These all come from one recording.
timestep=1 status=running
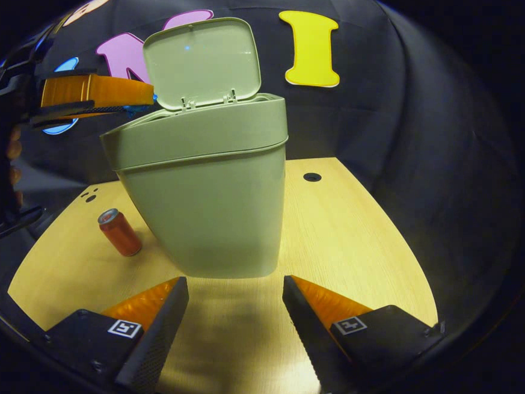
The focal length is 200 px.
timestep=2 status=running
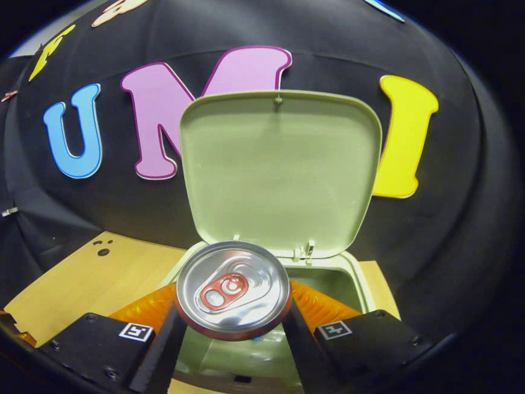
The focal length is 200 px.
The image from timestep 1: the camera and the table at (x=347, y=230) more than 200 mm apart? yes
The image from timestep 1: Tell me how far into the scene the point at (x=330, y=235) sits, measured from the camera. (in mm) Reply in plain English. It's 375 mm away.
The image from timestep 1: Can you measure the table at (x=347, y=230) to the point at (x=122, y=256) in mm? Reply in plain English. About 497 mm, straight-line.
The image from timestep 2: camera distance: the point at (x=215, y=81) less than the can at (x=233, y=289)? no
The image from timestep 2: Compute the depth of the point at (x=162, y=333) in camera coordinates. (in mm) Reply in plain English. That's 59 mm.
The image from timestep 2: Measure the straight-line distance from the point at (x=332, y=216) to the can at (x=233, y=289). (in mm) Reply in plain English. About 142 mm apart.
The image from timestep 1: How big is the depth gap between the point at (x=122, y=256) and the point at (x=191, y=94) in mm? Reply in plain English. 55 mm farther.
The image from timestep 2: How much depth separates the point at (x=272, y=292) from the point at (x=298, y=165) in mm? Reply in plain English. The point at (x=298, y=165) sits 87 mm further back.
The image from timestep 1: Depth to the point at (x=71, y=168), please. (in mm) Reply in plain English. Somewhere near 527 mm.
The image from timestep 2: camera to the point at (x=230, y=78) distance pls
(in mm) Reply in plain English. 273 mm or so.
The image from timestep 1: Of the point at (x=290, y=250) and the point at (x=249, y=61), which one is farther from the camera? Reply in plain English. I'd go with the point at (x=290, y=250).
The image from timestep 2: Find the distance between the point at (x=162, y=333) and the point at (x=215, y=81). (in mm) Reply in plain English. Just about 374 mm.
